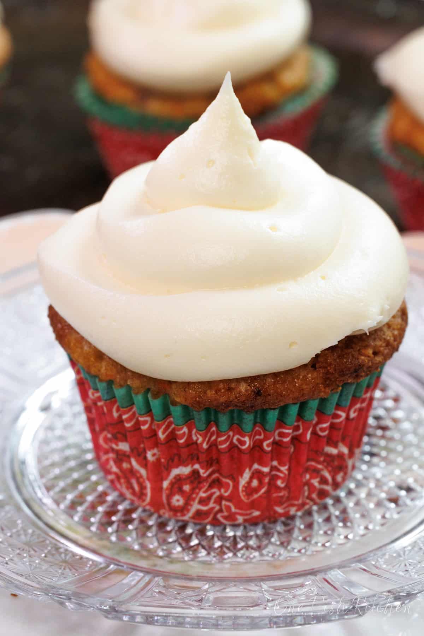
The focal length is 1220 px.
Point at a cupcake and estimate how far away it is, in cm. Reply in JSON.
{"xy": [226, 324], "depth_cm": 23.1}
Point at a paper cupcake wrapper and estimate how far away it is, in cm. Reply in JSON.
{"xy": [225, 452], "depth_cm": 25.3}
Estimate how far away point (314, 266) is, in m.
0.239
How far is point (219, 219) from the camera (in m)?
0.237
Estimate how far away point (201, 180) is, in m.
0.241
